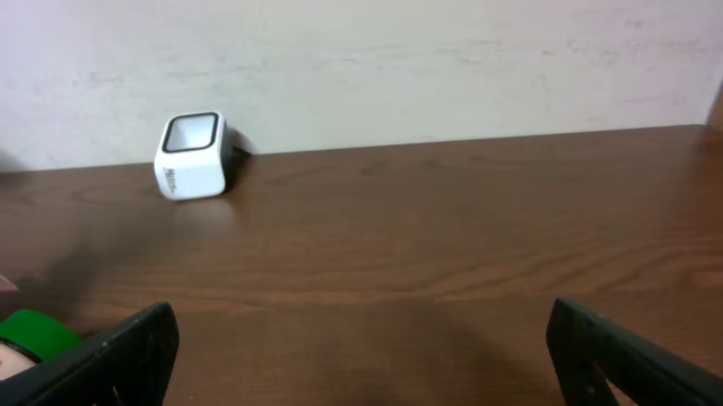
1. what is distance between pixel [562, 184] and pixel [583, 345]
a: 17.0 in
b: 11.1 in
a
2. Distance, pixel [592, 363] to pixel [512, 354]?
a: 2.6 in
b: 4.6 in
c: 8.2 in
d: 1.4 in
c
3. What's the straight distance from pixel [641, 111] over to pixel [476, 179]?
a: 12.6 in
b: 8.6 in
a
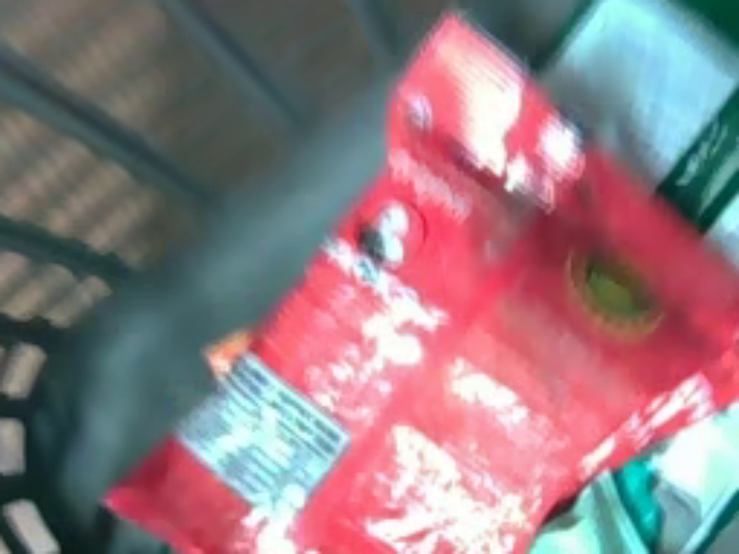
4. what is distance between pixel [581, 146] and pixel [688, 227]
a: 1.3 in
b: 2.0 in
b
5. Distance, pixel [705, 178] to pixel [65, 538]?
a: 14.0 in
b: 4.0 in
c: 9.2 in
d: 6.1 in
c
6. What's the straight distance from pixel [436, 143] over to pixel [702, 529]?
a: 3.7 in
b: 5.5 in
b
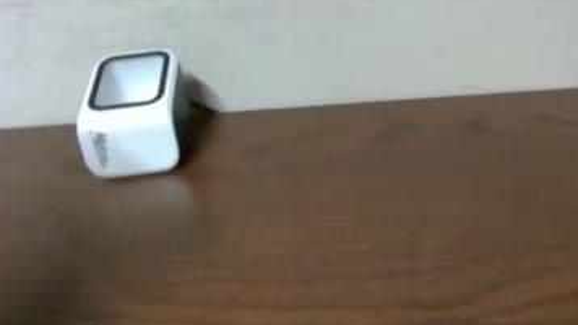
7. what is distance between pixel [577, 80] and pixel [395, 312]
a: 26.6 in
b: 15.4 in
b
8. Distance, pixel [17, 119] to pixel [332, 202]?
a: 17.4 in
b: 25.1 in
a
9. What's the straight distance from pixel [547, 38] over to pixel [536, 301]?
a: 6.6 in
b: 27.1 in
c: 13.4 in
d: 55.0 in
c
